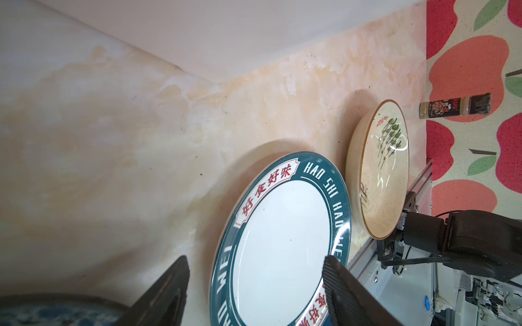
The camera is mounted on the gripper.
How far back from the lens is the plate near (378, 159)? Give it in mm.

~283 mm

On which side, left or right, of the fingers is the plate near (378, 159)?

right

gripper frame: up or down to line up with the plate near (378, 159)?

down

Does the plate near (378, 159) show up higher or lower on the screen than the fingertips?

higher

